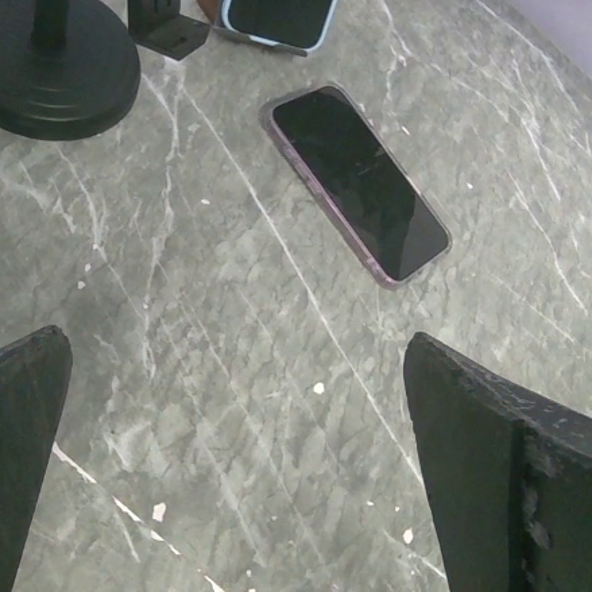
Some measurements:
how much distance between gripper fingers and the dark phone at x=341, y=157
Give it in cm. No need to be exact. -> roughly 28 cm
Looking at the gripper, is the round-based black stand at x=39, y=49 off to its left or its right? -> left
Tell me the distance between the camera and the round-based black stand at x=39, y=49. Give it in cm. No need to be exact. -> roughly 34 cm
